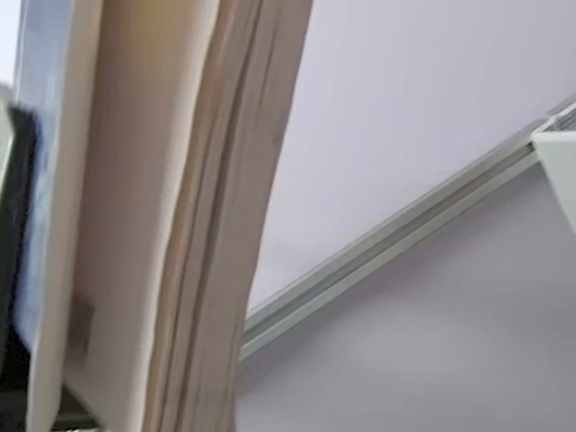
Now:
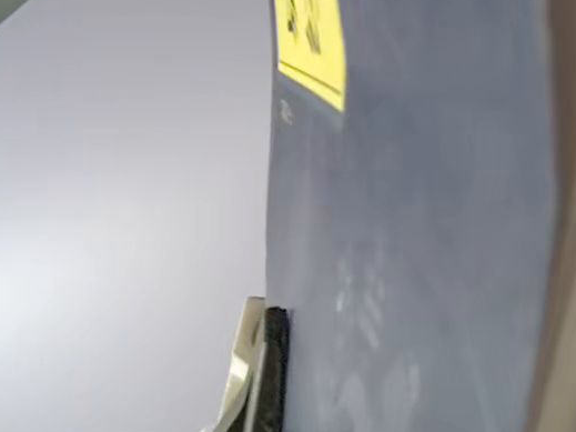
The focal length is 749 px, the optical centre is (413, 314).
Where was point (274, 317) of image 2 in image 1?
moved
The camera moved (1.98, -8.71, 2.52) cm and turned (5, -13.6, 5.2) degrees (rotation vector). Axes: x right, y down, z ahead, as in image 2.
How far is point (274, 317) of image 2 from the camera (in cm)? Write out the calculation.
In image 1: it moved, so can't triangulate
Depth ≈ 18.8 cm
